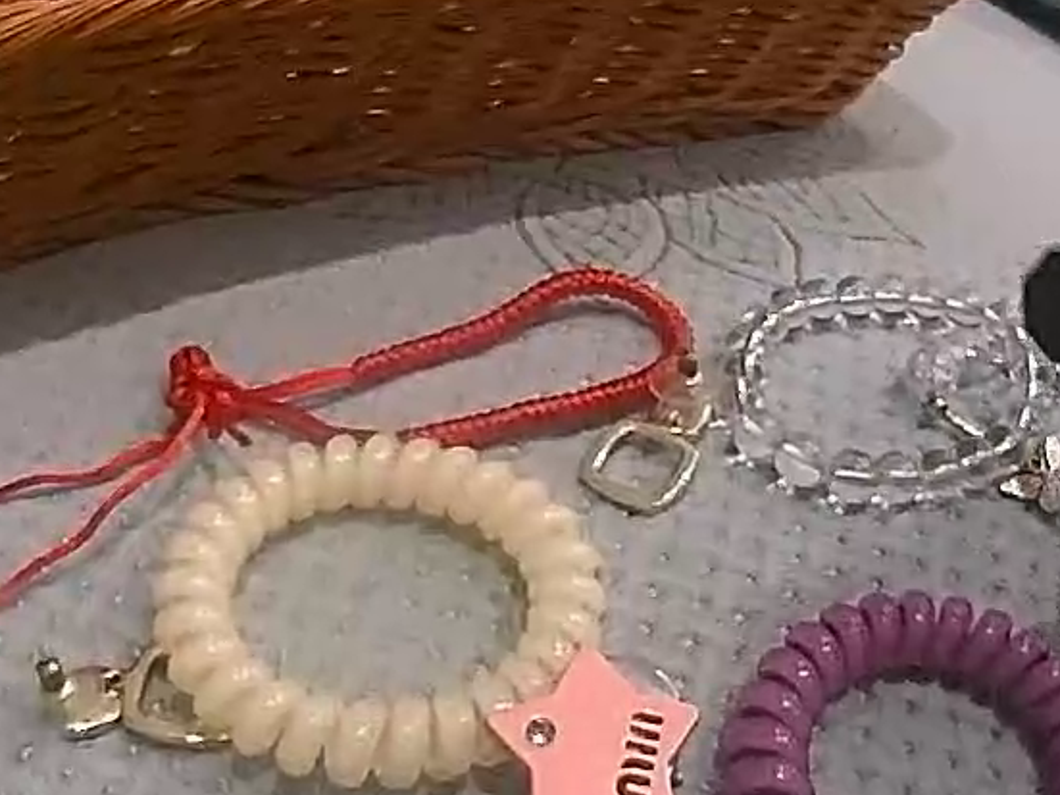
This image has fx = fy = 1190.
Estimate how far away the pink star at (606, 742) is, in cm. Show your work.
Real size: about 2.0 cm
Edge pixels: (510, 749), (687, 737)
Size in the image = sqrt((687 - 510)^2 + (749 - 737)^2) = 177 px
Depth = focal length * real size / size in the image = 1190 * 2.0 / 177 = 13.4 cm
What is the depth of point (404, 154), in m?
0.217
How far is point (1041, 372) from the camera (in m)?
0.209
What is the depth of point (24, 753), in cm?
13.0
